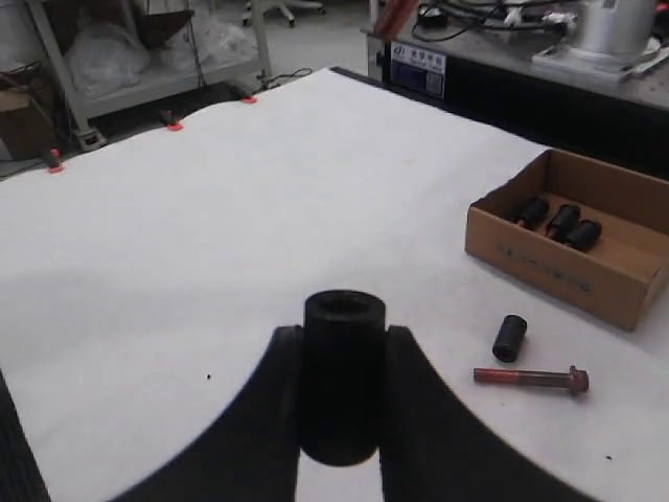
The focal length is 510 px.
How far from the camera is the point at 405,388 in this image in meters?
0.086

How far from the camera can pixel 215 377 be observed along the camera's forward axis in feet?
1.252

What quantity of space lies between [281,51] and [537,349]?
336.8 centimetres

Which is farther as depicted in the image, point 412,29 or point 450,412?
point 412,29

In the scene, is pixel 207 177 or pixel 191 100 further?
pixel 191 100

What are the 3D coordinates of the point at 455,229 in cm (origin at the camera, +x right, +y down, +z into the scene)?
(11.4, 0.2, 50.1)

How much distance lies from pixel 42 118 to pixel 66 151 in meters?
0.185

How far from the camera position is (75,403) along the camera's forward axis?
37.3 centimetres

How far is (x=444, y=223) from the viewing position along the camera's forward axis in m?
0.510

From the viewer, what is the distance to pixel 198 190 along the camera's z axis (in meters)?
0.599

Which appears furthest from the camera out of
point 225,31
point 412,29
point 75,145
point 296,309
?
point 225,31

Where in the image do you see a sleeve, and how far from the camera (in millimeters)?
(344, 382), 103 millimeters

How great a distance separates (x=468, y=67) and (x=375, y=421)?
74.3cm

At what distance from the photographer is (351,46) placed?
11.273 feet

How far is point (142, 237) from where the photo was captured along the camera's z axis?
0.533 meters

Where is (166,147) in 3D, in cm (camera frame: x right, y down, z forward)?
(-23.4, -10.8, 69.5)

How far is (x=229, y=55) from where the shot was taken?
2.802 metres

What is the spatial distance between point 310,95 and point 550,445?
0.620 m
